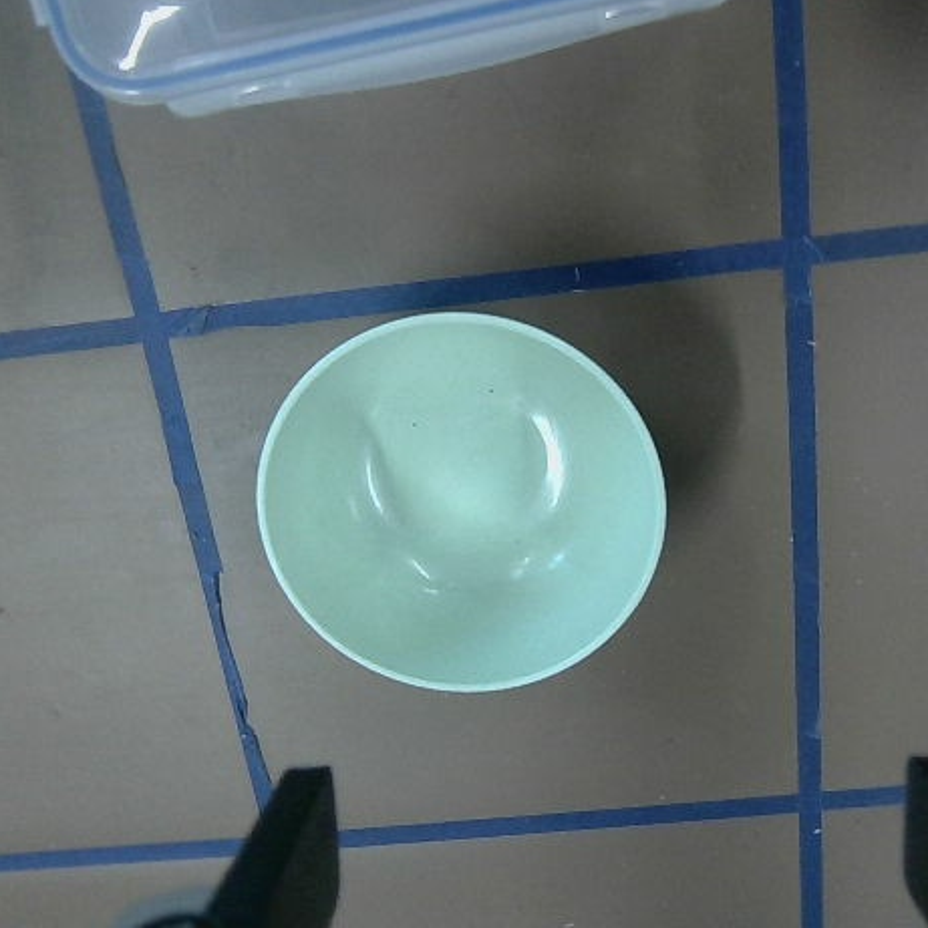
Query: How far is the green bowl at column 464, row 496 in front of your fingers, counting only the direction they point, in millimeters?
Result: 209
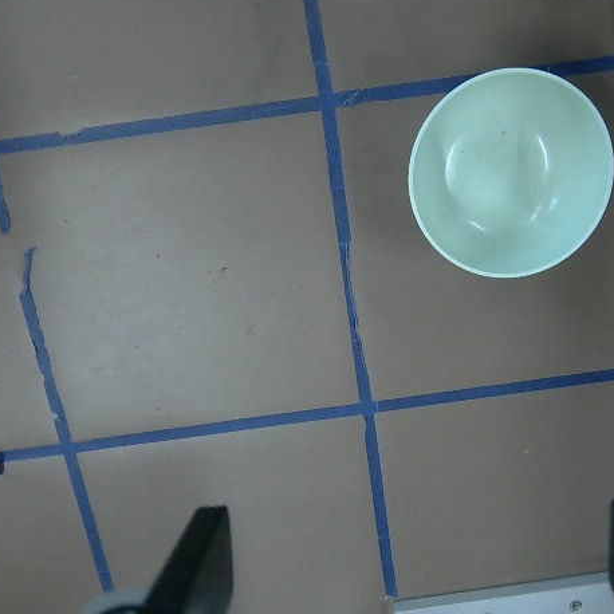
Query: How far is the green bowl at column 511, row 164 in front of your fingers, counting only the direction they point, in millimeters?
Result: 315
